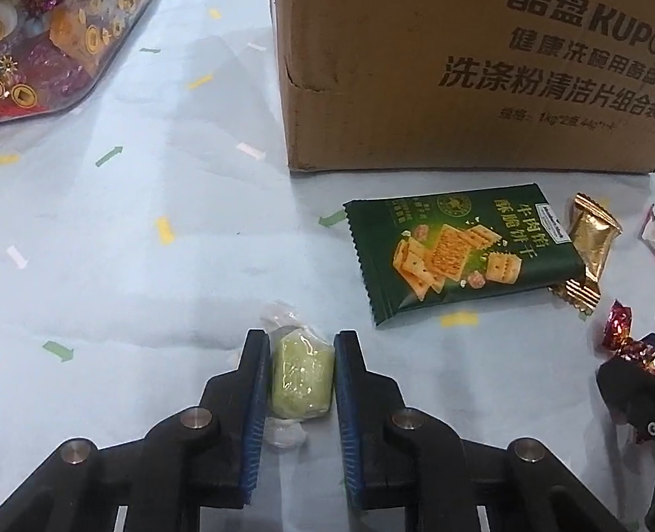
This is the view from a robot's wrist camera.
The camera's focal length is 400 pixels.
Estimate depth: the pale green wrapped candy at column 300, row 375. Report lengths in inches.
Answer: Somewhere near 4 inches.
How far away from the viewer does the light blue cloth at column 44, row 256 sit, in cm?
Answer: Depth: 14 centimetres.
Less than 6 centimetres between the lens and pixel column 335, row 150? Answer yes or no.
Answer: No.
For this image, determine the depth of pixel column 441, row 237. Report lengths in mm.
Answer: That's 139 millimetres.
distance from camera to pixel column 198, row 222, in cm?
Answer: 15 centimetres or so.
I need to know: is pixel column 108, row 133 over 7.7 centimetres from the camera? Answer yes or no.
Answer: Yes.
